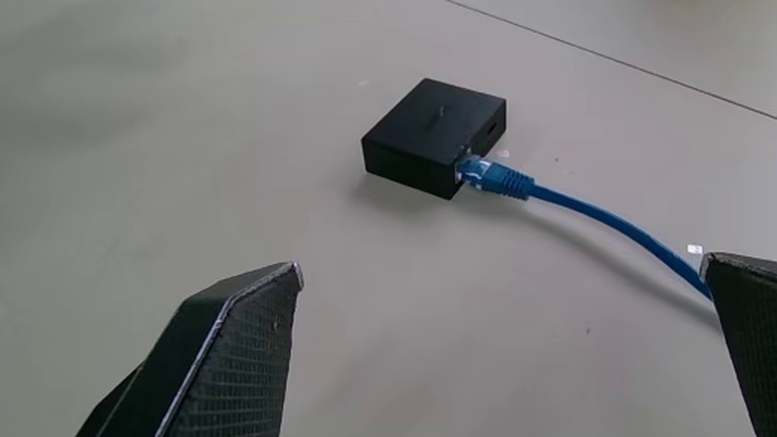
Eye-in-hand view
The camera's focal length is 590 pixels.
Across, is the rigid small matte-black plastic box at 442,124 bigger than 3 centimeters? True or false?
=> True
Tell me how far into the scene the rigid small matte-black plastic box at 442,124 sits, measured from the camera. Measure in centimetres. No need to be exact. Number only.
=> 26
